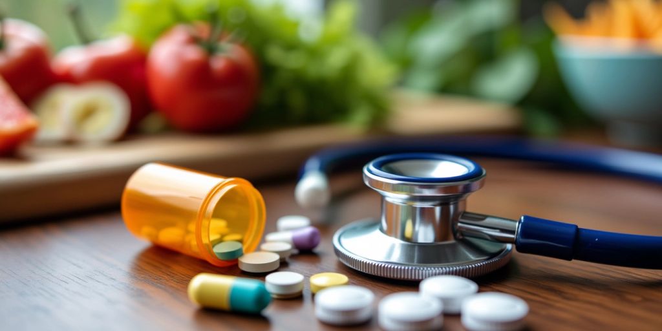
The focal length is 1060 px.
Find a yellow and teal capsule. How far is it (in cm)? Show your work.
Pixel: (228, 293)
Opposite edges: (189, 287), (271, 298)
Apparent size = √((271 - 189)² + (298 - 287)²) = 83 px
Actual size ≈ 2.3 cm
Distance from the camera = focal length × actual size / apparent size = 1060 × 2.3 / 83 = 29.4 cm
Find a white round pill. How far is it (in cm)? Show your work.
Pixel: (344, 305)
Opposite edges: (315, 306), (372, 302)
Apparent size = √((372 - 315)² + (306 - 302)²) = 57 px
Actual size ≈ 1.6 cm
Distance from the camera = focal length × actual size / apparent size = 1060 × 1.6 / 57 = 29.8 cm
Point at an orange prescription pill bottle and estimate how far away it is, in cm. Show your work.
Pixel: (192, 211)
Opposite edges: (121, 197), (264, 224)
Apparent size = √((264 - 121)² + (224 - 197)²) = 146 px
Actual size ≈ 4.7 cm
Distance from the camera = focal length × actual size / apparent size = 1060 × 4.7 / 146 = 34.1 cm
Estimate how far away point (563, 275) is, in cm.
33.3
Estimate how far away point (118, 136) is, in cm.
47.7
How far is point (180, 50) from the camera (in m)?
0.481
